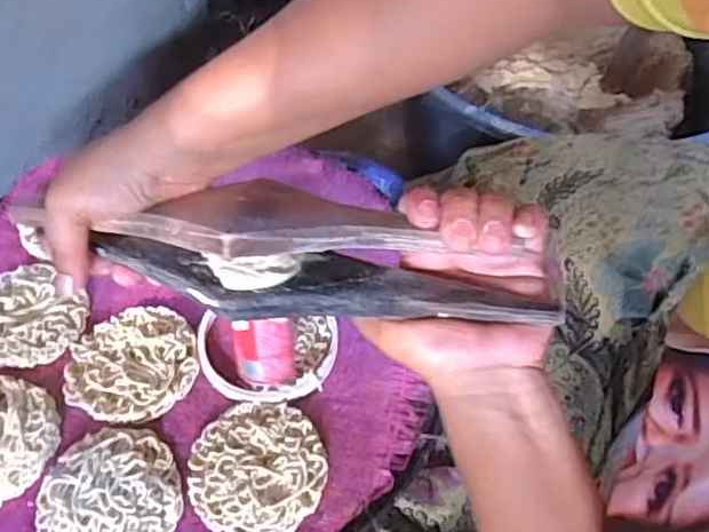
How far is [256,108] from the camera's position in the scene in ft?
1.11

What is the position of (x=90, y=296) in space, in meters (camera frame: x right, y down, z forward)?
(-0.176, 0.021, 0.457)

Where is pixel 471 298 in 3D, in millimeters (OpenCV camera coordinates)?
(56, 16, 348)

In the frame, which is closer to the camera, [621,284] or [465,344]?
[465,344]

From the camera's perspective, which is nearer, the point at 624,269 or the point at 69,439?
the point at 69,439

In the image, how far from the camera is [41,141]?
0.71m

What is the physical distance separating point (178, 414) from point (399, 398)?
0.13 metres

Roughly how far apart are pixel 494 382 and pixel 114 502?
21.0 centimetres

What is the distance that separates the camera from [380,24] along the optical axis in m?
0.32

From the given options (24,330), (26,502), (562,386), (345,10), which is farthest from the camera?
(562,386)

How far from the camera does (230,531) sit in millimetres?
374

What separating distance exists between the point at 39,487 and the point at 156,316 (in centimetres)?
12.0

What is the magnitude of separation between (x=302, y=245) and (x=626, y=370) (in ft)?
0.85

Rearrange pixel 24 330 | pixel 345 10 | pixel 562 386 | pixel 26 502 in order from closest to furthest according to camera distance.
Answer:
pixel 345 10 → pixel 26 502 → pixel 24 330 → pixel 562 386

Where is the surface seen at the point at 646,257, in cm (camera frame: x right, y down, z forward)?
(19.9, -0.6, 49.5)

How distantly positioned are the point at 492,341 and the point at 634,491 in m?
0.09

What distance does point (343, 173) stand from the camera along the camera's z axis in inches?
21.53

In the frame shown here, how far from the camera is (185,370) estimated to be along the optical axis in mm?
423

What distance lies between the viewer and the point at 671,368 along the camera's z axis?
12.63 inches

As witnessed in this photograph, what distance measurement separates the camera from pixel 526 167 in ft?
1.88

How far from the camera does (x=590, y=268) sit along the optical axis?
49.9 cm

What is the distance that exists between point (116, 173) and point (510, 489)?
0.24 meters

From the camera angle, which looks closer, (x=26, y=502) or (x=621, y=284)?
(x=26, y=502)
